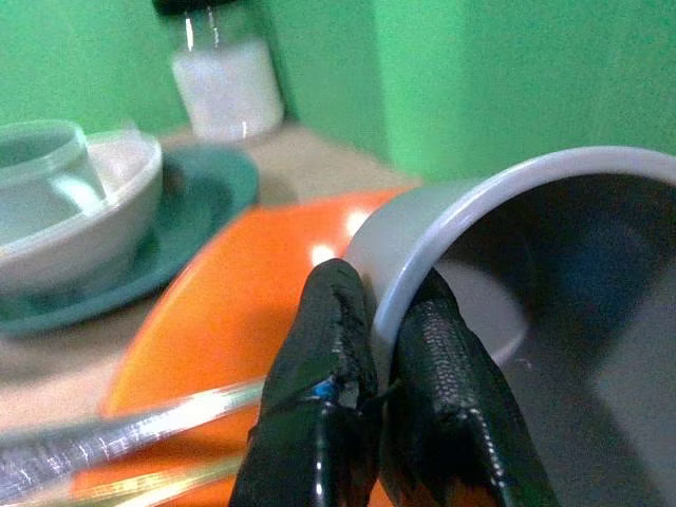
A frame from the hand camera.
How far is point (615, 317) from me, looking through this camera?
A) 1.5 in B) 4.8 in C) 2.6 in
B
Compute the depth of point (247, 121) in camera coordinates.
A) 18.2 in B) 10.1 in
A
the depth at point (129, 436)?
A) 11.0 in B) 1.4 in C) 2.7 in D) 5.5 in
D
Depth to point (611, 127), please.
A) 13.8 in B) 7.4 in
B
